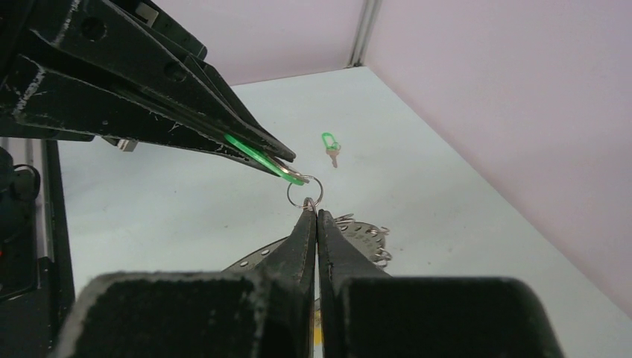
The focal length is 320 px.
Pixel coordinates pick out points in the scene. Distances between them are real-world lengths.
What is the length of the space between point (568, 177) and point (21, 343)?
30.43 inches

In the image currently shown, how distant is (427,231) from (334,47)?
1.820ft

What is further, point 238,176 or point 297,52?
point 297,52

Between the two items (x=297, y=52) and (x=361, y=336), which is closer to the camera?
(x=361, y=336)

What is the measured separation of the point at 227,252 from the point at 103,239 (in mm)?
168

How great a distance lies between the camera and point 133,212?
18.35 inches

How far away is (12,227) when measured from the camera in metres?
0.396

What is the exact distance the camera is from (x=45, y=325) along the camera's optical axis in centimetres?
35.4

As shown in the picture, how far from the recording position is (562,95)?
1.648 ft

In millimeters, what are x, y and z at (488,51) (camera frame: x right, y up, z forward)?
(312, 236, 584)

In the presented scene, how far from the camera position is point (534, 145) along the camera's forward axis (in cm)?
55.7

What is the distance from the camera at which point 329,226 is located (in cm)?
11.7

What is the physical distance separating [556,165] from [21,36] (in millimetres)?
659

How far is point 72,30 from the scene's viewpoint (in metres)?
0.103

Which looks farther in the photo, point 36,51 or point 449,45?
point 449,45

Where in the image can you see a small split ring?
(305, 192)

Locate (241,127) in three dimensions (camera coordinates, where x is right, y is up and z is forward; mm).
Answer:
(-39, 26, 162)

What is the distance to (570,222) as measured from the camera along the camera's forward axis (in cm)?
53.8
